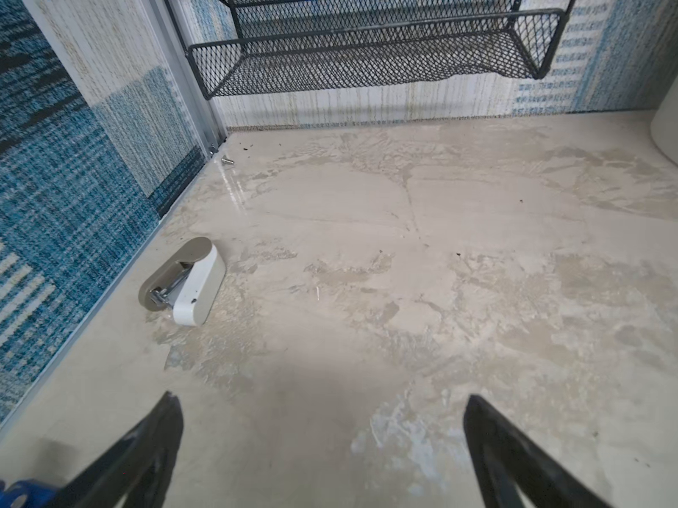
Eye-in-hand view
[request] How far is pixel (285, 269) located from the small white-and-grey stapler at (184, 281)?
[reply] approximately 7.8 cm
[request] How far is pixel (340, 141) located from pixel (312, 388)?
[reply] approximately 29.0 cm
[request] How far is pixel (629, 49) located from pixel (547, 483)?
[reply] approximately 46.0 cm
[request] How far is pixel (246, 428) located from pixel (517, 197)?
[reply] approximately 27.9 cm
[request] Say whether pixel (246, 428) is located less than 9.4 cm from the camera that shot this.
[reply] no
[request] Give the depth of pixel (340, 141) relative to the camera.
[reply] approximately 36.9 cm
